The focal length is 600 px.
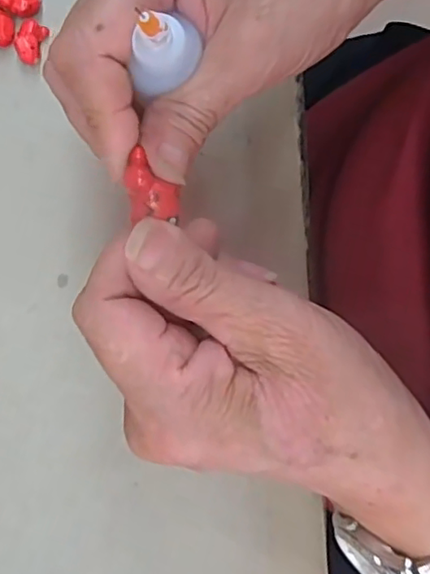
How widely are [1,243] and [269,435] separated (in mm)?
157

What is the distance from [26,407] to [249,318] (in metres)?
0.14

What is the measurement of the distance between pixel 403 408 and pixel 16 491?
174 millimetres

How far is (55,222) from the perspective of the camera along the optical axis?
275 millimetres

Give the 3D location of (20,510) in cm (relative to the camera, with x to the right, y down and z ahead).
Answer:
(-8.7, 9.7, 27.7)

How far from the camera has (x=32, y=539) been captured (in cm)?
27.7

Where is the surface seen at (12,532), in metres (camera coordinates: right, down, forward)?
(-0.090, 0.106, 0.275)

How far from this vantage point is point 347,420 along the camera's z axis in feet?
0.61

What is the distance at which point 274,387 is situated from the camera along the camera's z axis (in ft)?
0.59

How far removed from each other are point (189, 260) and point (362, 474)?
7.9cm

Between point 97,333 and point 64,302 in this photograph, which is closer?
point 97,333

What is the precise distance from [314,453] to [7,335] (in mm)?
152

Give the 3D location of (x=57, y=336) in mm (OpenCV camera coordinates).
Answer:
(-73, 22, 276)

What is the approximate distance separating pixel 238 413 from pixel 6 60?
19.9cm

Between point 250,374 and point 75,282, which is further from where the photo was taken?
point 75,282

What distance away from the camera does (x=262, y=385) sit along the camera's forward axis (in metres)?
0.18

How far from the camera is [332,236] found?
0.991ft

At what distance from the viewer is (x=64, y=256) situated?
276mm

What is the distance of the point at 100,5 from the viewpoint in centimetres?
15.7

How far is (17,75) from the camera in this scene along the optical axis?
0.27 meters
